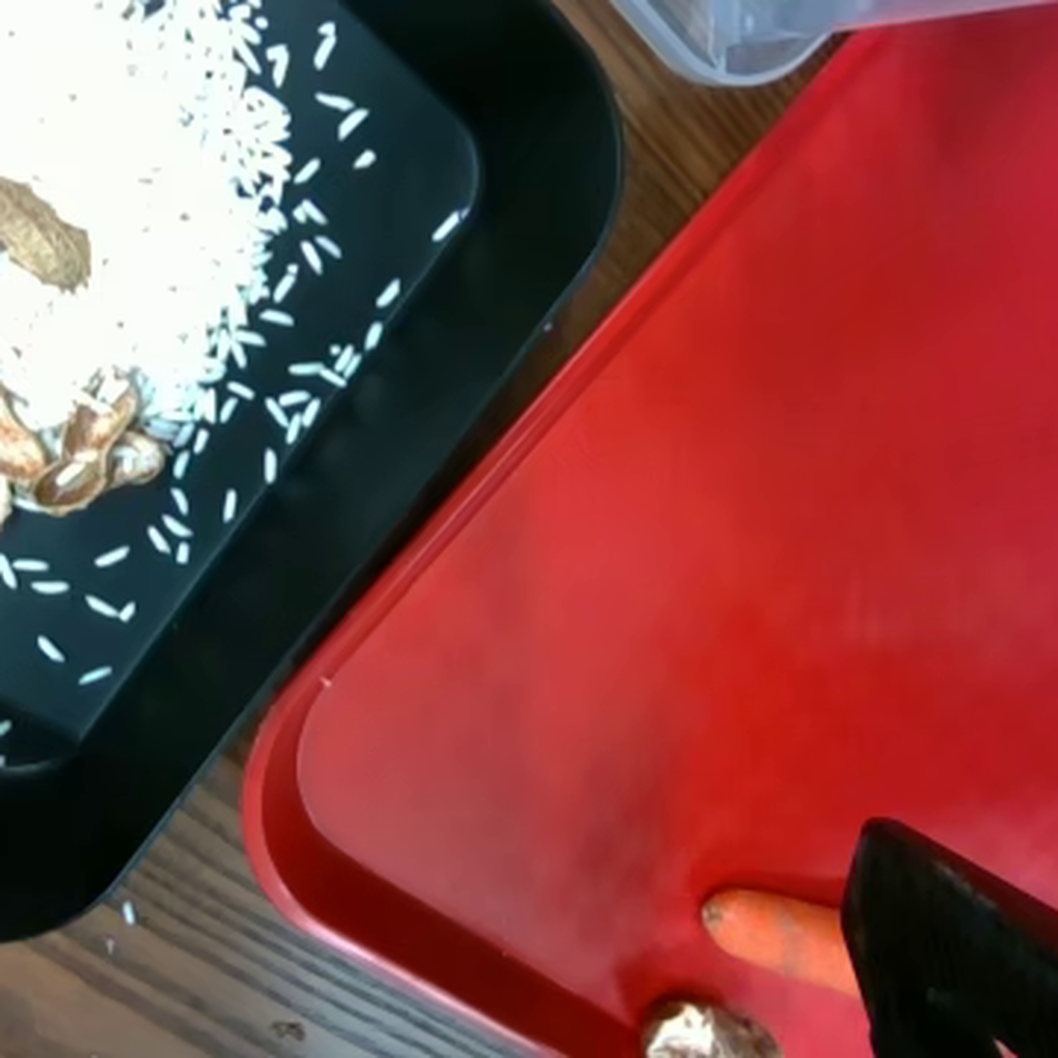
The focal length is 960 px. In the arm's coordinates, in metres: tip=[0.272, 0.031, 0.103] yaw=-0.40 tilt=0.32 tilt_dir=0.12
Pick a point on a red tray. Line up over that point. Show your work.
Red tray: at (889, 553)
Where the gripper would land: (269, 559)
Offset right in the image ≈ 0.164 m
Offset up in the image ≈ -0.018 m
Image right, in the arm's axes = (cos(yaw), sin(yaw)) = (cos(-0.40), sin(-0.40)) = (0.921, -0.389)
Image up, in the arm's axes = (-sin(yaw), cos(yaw)) = (0.389, 0.921)
Move = offset right × image right + offset up × image up = 0.164 × (0.921, -0.389) + (-0.018) × (0.389, 0.921) = (0.144, -0.080) m
New position = tip + move = (0.272, 0.031) + (0.144, -0.080) = (0.416, -0.049) m
Distance to move = √(0.144² + (-0.080)²) = 0.165 m
Lined up to begin with (within 0.02 m)? 0.165 ≥ 0.02, so no
